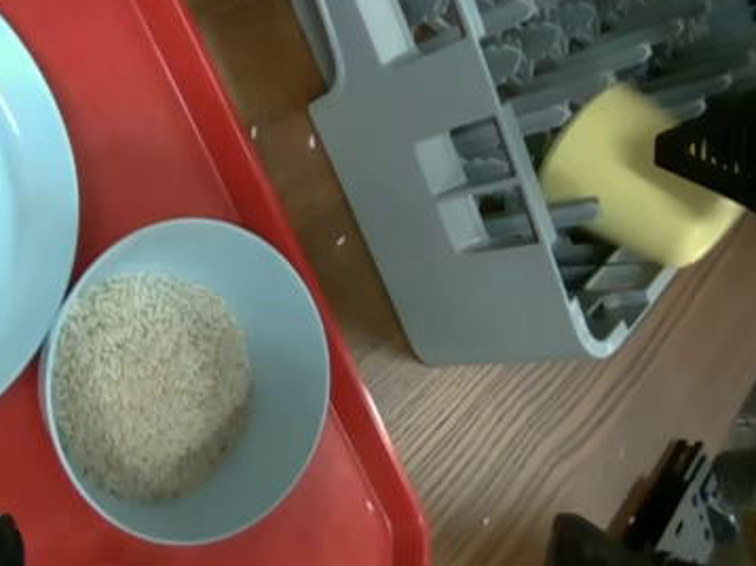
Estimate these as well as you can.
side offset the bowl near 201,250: Left: 36 millimeters
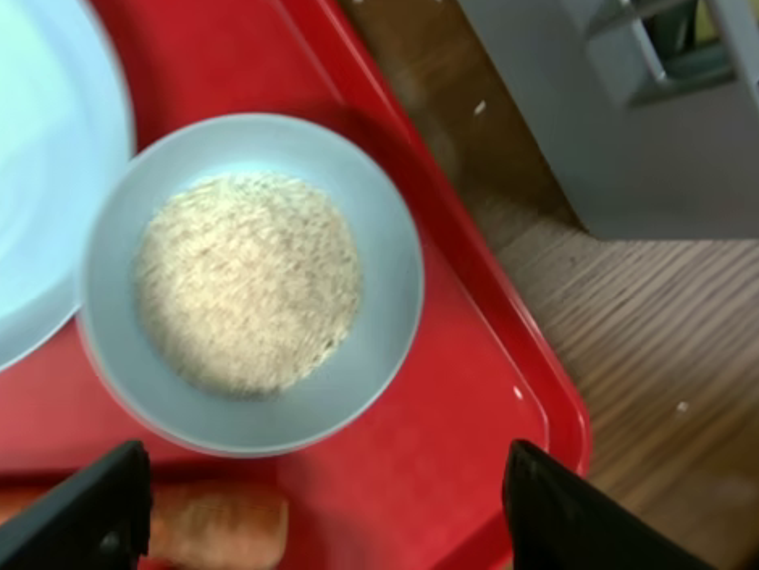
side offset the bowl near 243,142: Left: 32 millimeters
